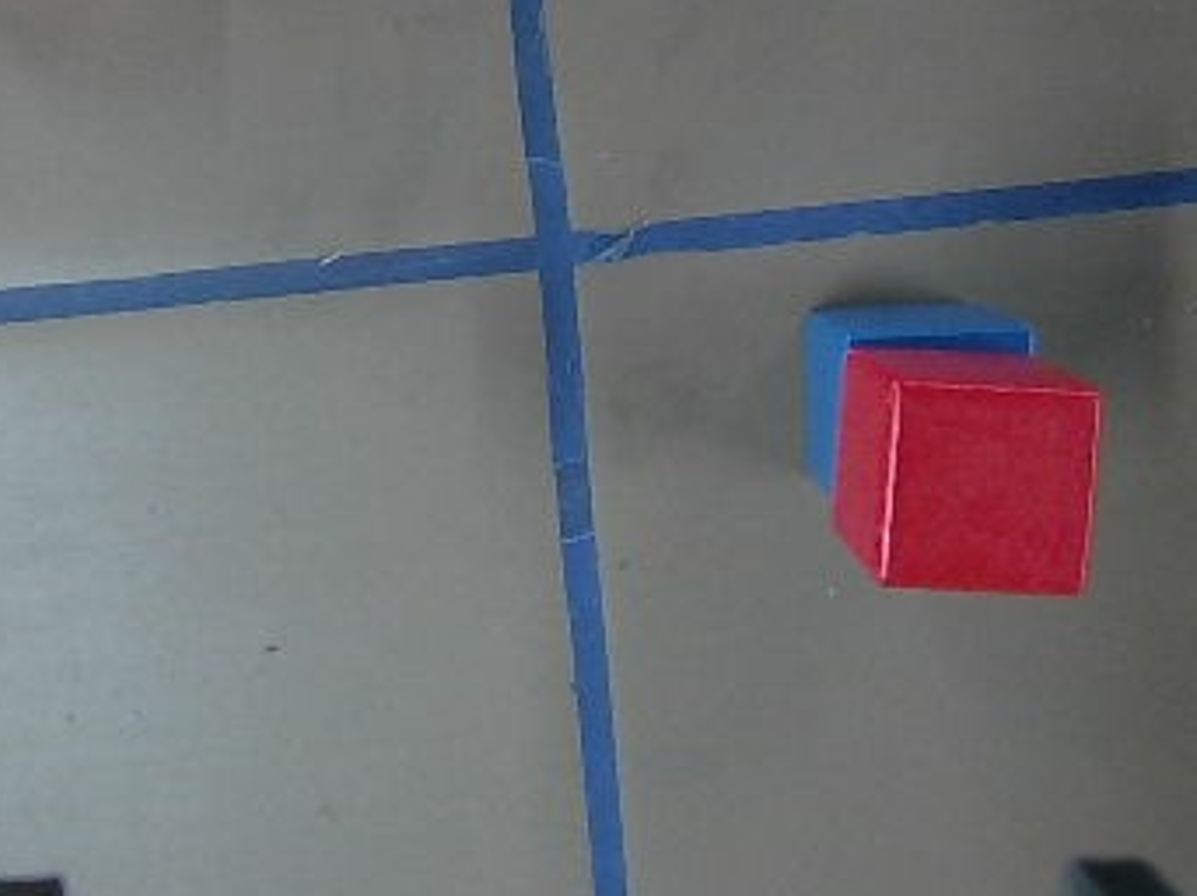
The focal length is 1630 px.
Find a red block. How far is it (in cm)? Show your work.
Location: (967, 449)
Endpoints: (840, 463), (1095, 481)
Size in pixels = sqrt((1095 - 840)^2 + (481 - 463)^2) = 256 px
Real size ≈ 5.9 cm
Depth = focal length * real size / size in pixels = 1630 * 5.9 / 256 = 37.6 cm
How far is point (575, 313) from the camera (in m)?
0.47
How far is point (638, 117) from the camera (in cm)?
45.8
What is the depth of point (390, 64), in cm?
45.9
